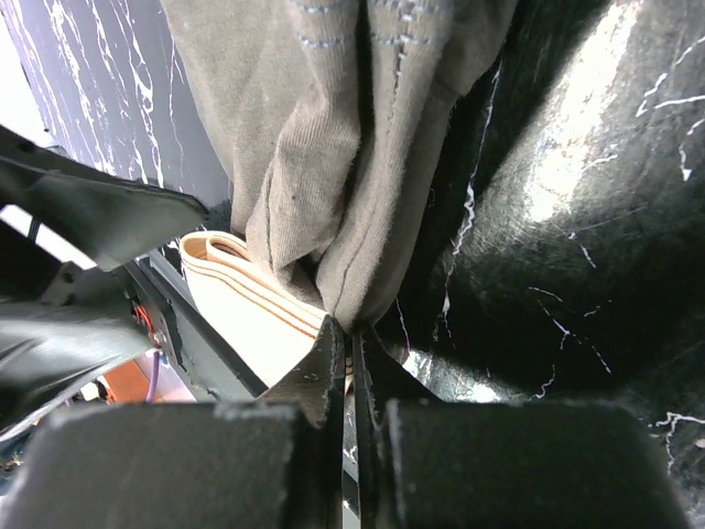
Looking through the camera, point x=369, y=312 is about 12.5cm away.
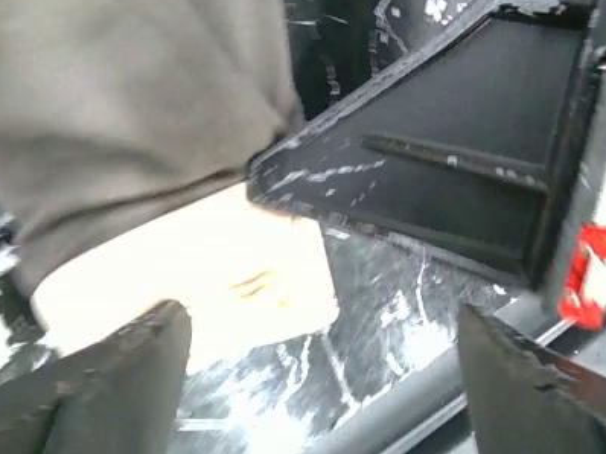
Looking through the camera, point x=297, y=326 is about 18.3cm away.
